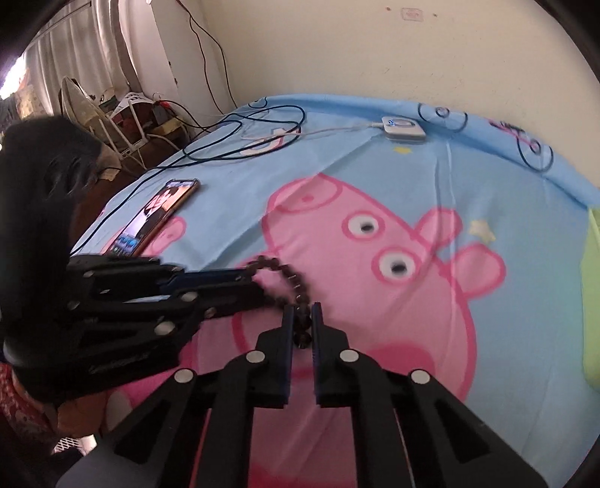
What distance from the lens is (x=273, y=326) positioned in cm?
13.5

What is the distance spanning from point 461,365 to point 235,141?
438 mm

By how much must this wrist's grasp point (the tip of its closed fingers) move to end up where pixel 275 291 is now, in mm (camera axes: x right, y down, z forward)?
(-19, -14, 21)

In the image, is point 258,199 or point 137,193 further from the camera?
point 137,193

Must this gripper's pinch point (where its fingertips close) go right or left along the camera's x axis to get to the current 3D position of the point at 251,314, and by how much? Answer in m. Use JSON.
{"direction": "left", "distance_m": 0.034}

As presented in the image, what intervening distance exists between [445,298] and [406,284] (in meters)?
0.028

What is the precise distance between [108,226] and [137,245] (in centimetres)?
16.7

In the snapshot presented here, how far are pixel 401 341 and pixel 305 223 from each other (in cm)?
11.8

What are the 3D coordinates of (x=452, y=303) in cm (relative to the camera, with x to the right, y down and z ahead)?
(9.2, 2.9, 11.8)

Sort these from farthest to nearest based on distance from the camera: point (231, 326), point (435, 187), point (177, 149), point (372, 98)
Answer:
point (177, 149)
point (372, 98)
point (435, 187)
point (231, 326)

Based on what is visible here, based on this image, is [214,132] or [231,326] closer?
[231,326]

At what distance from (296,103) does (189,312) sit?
48.7 centimetres

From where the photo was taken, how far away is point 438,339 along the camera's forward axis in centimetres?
10.7

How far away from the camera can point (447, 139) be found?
254 millimetres

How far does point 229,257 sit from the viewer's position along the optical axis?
0.179 meters

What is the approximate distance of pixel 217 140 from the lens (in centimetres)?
40.0

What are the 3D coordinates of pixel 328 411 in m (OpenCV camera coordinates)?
(0.013, 0.077, 0.097)

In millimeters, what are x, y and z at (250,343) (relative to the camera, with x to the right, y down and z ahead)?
(-31, 52, 130)

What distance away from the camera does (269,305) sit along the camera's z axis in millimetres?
144

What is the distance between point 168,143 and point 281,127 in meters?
0.407

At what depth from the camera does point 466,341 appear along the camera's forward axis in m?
0.101

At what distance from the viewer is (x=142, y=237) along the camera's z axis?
222 millimetres

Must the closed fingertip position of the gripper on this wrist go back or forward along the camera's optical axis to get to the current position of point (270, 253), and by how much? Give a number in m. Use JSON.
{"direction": "forward", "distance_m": 0.045}

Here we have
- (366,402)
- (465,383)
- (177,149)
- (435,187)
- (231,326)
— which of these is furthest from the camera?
(177,149)

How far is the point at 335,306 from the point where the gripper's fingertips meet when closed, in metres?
0.021

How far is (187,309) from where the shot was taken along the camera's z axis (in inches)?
3.66

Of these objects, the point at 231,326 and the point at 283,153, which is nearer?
the point at 231,326
